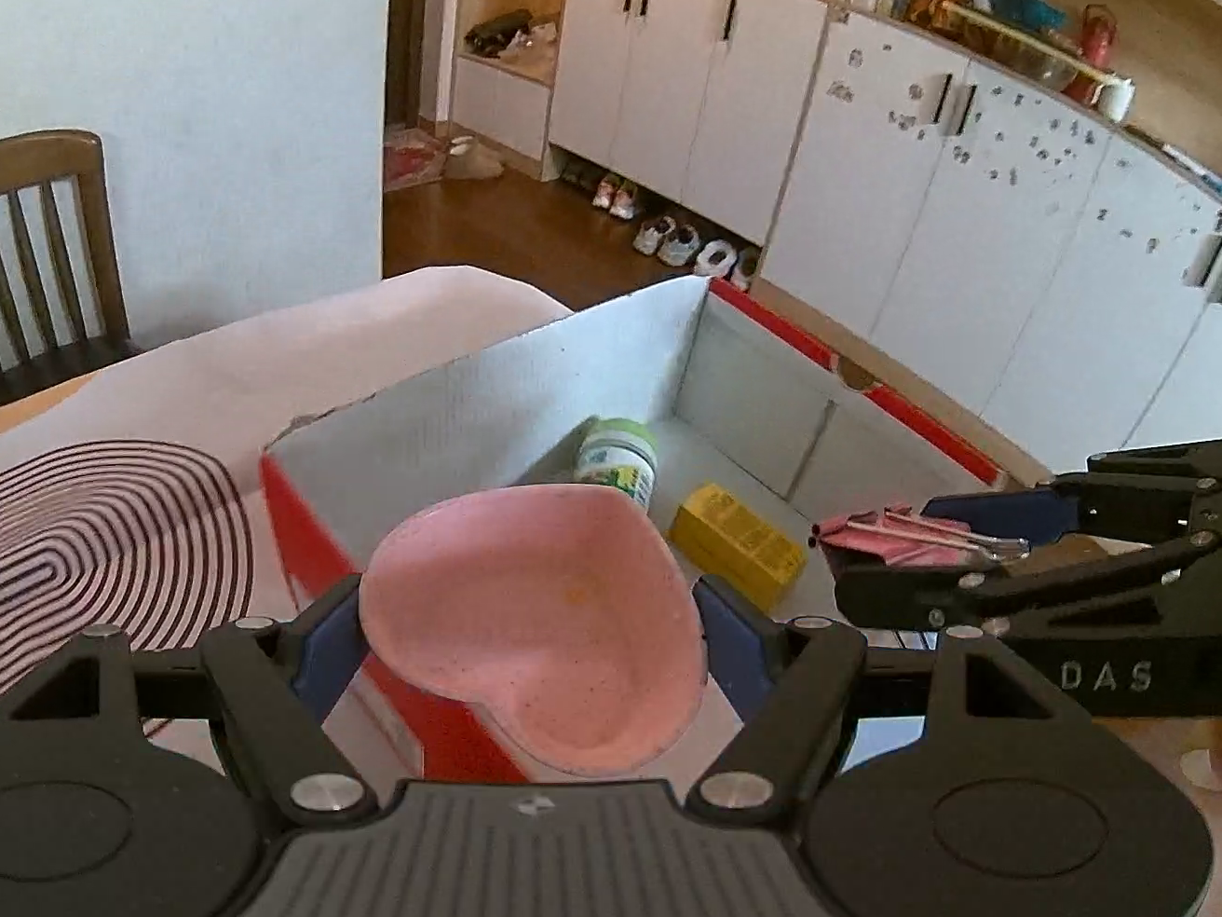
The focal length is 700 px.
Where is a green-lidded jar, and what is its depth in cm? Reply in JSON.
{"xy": [617, 457], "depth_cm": 37.0}
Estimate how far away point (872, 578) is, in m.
0.176
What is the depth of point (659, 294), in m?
0.388
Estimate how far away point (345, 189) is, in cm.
123.8
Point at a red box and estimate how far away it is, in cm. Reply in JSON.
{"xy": [318, 526], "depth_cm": 23.2}
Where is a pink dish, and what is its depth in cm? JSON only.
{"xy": [541, 620], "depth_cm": 15.0}
